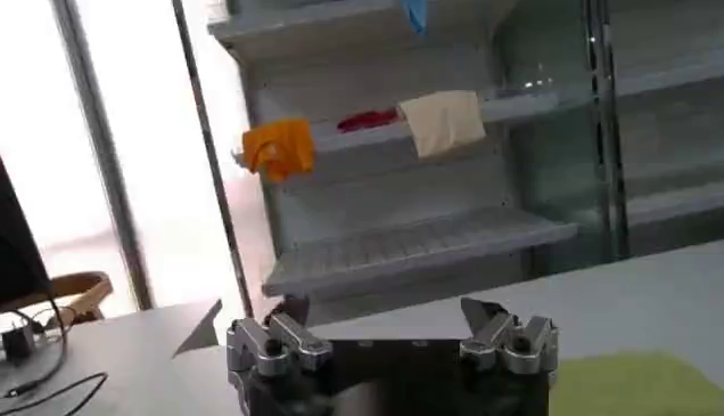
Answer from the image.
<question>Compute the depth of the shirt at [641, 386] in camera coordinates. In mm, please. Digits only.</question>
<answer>311</answer>
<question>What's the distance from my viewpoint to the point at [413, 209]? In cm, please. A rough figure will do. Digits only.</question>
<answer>140</answer>
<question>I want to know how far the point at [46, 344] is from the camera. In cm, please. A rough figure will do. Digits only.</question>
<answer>70</answer>
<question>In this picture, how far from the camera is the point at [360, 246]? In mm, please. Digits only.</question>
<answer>1240</answer>
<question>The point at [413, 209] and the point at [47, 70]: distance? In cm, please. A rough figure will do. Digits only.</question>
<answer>156</answer>
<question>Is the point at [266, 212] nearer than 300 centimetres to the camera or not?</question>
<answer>yes</answer>
